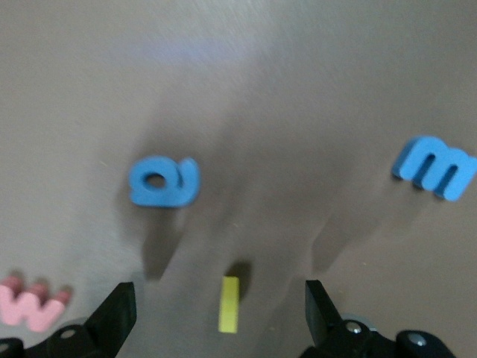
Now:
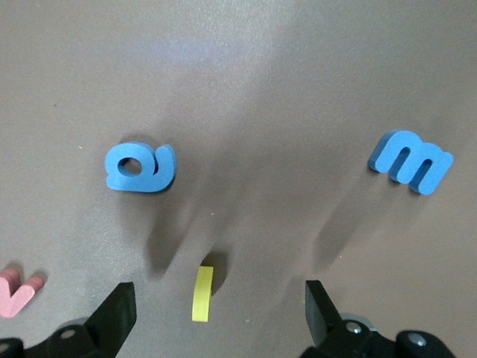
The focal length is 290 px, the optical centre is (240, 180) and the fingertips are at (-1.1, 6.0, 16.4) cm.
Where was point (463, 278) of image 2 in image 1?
out of view
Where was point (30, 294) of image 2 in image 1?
[60, 309]
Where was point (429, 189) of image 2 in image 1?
[455, 195]
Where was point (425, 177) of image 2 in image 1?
[451, 182]
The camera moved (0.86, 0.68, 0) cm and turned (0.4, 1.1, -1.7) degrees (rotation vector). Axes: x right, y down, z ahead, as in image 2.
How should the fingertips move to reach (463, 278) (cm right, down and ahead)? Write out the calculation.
In image 1: out of view, so can't triangulate
Estimated depth ≈ 17.0 cm
Right of the camera ≈ 13.3 cm
Down from the camera ≈ 5.8 cm
From the fingertips = (right, down, depth) - fingertips = (13.3, 5.8, 17.0) - (-1.1, 6.0, 16.4) = (14.4, -0.2, 0.6) cm
Between the fingers? no
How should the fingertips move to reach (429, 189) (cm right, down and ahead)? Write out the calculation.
In image 1: (455, 195)
Lens distortion: small
With the camera's turn undone = (455, 195) rotated by (-0.4, -1.1, 1.7) degrees = (446, 203)
Shift in x = 446 - 429 = 17 px
Pixels from centre = 446 - 240 = 206 px
Depth = (focal length * move right - pixels from centre * move ahead) / shift = (290 * 0.86 - 206 * 0) / 17 = (249.4 - 0) / 17 = 249.4 / 17 = 14.7 cm
Right of the camera ≈ 9.8 cm
Down from the camera ≈ 0.5 cm
From the fingertips = (right, down, depth) - fingertips = (9.8, 0.5, 14.7) - (-1.1, 6.0, 16.4) = (10.9, -5.5, -1.7) cm
Between the fingers? no
